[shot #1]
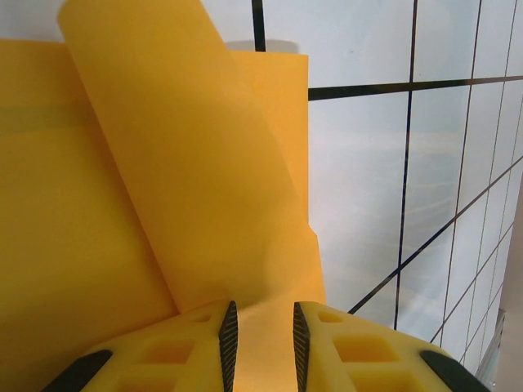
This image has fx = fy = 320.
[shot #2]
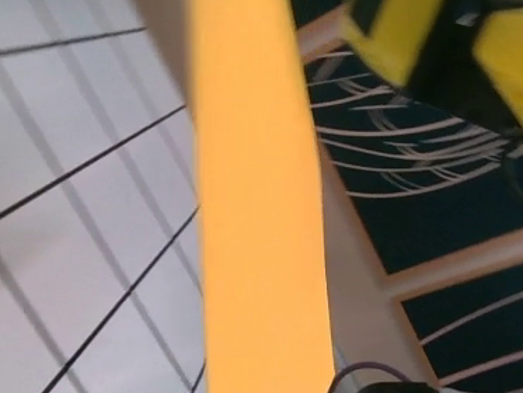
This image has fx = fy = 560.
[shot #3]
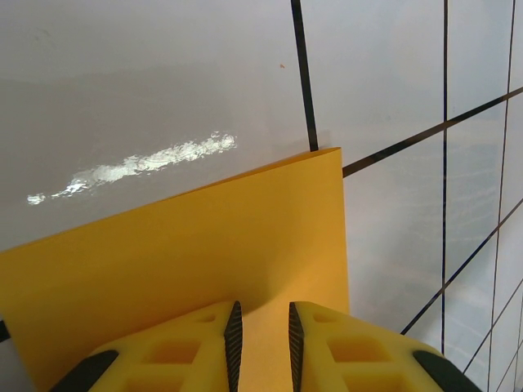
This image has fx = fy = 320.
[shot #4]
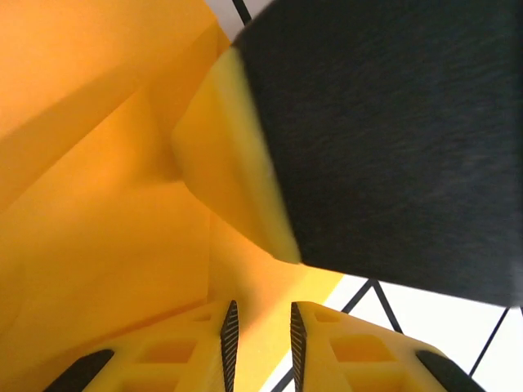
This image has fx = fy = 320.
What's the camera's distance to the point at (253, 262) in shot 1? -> 9.3 centimetres.
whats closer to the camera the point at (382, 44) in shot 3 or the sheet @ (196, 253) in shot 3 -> The sheet @ (196, 253) in shot 3.
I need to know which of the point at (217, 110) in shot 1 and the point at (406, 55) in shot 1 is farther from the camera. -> The point at (406, 55) in shot 1.
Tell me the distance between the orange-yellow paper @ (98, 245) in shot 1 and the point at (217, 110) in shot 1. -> 3.9 centimetres.
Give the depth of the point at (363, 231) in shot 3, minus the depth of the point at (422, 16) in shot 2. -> -14.9 centimetres.
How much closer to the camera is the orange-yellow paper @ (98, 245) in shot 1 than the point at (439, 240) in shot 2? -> 69.7 centimetres.
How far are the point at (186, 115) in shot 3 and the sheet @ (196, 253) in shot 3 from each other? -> 3.4 centimetres.
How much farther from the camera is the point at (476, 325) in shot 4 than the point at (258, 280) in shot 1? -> 8.8 centimetres.
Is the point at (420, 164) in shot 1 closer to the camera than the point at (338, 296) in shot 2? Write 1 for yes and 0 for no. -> 1
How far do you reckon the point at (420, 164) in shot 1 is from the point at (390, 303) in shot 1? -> 8.2 centimetres.
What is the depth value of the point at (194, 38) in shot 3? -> 7.5 centimetres.
